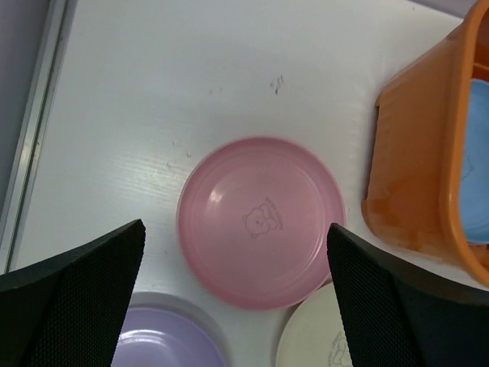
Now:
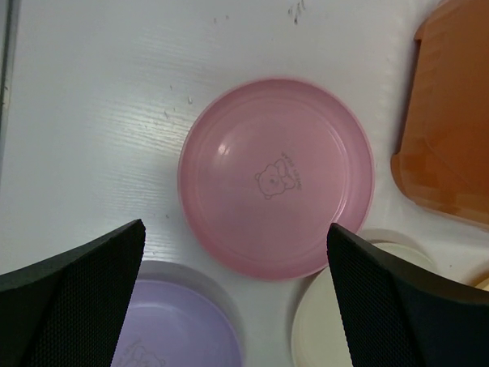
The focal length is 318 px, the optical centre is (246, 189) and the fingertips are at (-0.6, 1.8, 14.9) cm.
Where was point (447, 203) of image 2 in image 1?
[410, 241]
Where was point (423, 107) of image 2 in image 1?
[381, 160]
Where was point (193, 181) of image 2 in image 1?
[189, 221]
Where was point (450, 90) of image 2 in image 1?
[399, 146]
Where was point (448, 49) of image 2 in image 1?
[395, 115]
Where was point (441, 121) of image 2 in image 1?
[395, 171]
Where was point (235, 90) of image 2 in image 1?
[227, 146]
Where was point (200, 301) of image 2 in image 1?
[191, 329]
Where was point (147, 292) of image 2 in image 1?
[144, 320]
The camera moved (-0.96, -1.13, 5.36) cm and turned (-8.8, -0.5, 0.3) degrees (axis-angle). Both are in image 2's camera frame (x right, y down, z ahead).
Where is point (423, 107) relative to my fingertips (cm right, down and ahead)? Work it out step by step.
In image 1: (381, 160)
Lens distortion: small
With the camera's turn undone = (381, 160) rotated by (8.8, 0.5, -0.3) degrees = (388, 109)
Disparity in x = 388 - 423 = -35 px
Pixels from centre = 388 - 246 = 142 px
Depth = (focal length * move right - pixels from centre * move ahead) / disparity = (318 * (-0.96) - 142 * 5.36) / (-35) = (-305.28 - 761.12) / (-35) = -1066.4 / (-35) = 30.5 cm
Right of the camera ≈ 17.2 cm
Down from the camera ≈ -8.0 cm
From the fingertips = (right, down, depth) - fingertips = (17.2, -8.0, 30.5) - (-0.6, 1.8, 14.9) = (17.8, -9.8, 15.6) cm
Would closing now pinch that exact spot? no
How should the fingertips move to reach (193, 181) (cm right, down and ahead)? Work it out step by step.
In image 1: (189, 221)
Lens distortion: small
With the camera's turn undone = (189, 221) rotated by (8.8, 0.5, -0.3) degrees = (192, 172)
Disparity in y = 172 - 181 = -9 px, too small to triangulate
Estimated depth ≈ 31.0 cm
Right of the camera = (x - centre x) * depth / focal length = (193 - 246) * 31.0 / 318 = -5.2 cm
Down from the camera = (y - centre y) * depth / focal length = (181 - 189) * 31.0 / 318 = -0.8 cm
From the fingertips = (right, down, depth) - fingertips = (-5.2, -0.8, 31.0) - (-0.6, 1.8, 14.9) = (-4.6, -2.6, 16.1) cm
Would closing now pinch that exact spot? no
